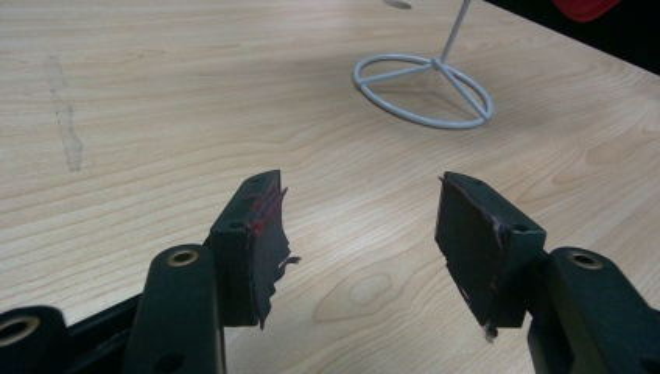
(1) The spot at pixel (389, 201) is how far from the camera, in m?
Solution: 0.212 m
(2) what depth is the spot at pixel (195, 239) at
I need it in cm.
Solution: 17.0 cm
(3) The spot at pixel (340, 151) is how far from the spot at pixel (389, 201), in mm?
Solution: 54 mm
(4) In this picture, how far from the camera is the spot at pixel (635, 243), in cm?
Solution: 22.1 cm
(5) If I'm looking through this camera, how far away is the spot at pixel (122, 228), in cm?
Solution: 16.8 cm
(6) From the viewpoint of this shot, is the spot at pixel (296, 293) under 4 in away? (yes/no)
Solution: No
